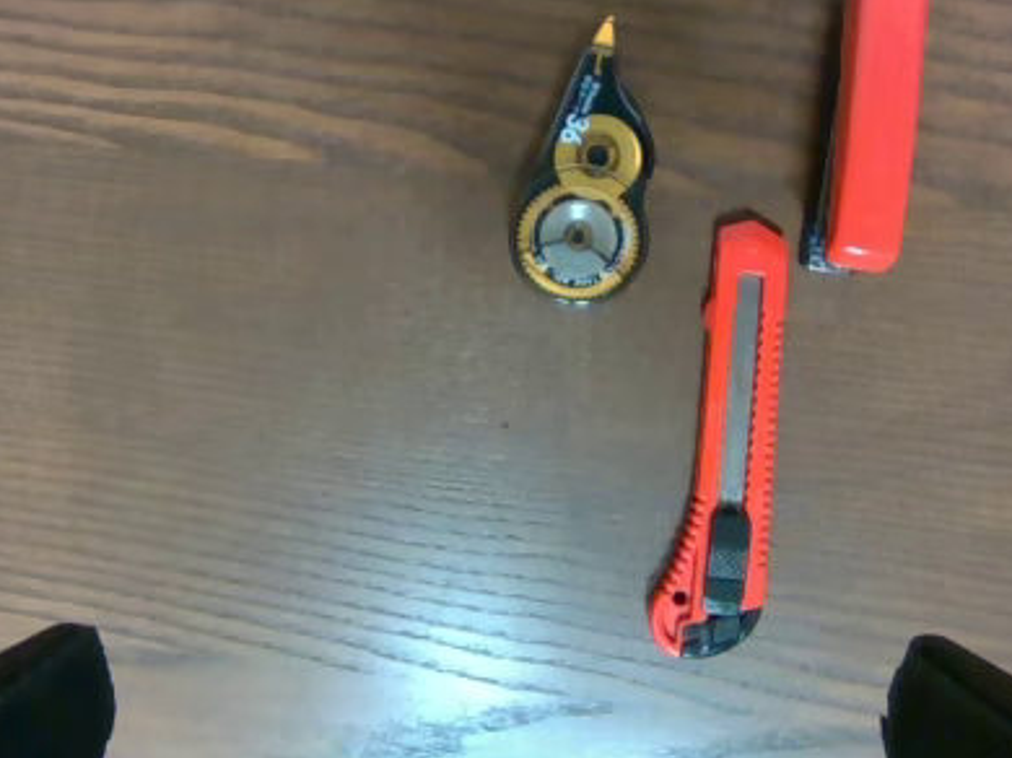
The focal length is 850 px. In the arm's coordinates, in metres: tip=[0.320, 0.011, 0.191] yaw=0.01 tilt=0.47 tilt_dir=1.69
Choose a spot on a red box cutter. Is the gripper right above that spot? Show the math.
Red box cutter: pixel (709, 593)
Spot straight below the gripper: (522, 479)
Error right in the picture ≈ 0.063 m
Error up in the picture ≈ -0.036 m
Picture right, in the arm's axes = (cos(yaw), sin(yaw)) = (cos(0.01), sin(0.01)) = (1.000, 0.010)
Picture up, in the arm's axes = (-sin(yaw), cos(yaw)) = (-0.010, 1.000)
Move = error right × picture right + error up × picture up = 0.063 × (1.000, 0.010) + (-0.036) × (-0.010, 1.000) = (0.063, -0.035) m
New position = tip + move = (0.320, 0.011) + (0.063, -0.035) = (0.383, -0.024) m
Distance to move = √(0.063² + (-0.035)²) = 0.072 m
Lined up (within 0.02 m)? 0.072 ≥ 0.02, so no
